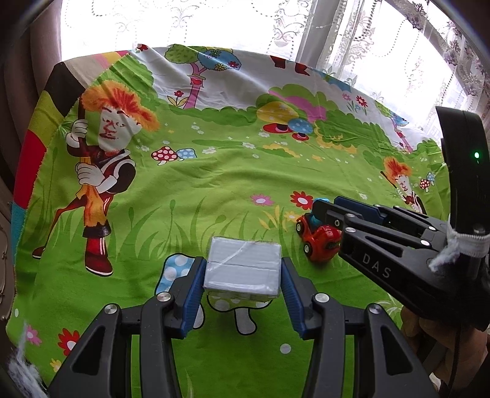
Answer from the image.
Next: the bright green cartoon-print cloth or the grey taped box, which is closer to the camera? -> The grey taped box.
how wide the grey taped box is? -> 43 millimeters.
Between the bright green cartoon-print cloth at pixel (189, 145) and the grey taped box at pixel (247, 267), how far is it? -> 215 millimeters.
